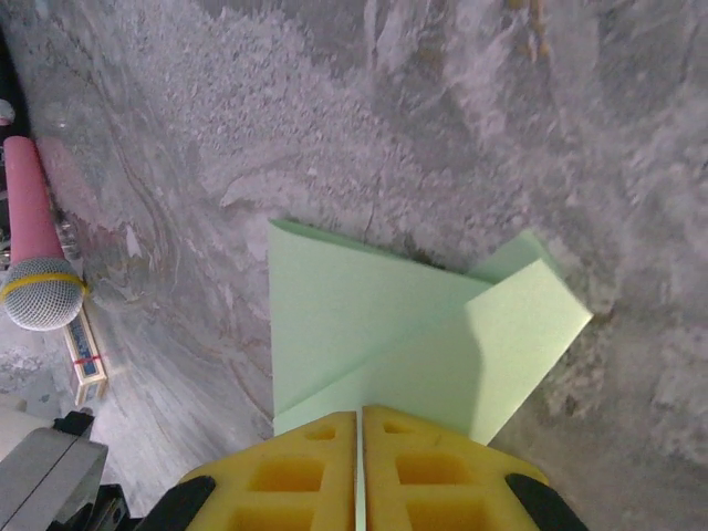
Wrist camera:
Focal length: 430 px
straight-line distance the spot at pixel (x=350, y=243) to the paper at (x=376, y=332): 2.4 cm
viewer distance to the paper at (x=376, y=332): 8.5 cm
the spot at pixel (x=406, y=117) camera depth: 8.4 cm
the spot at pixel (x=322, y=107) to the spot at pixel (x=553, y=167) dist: 5.6 cm
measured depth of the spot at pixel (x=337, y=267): 9.1 cm
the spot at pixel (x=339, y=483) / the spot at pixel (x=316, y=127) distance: 7.7 cm
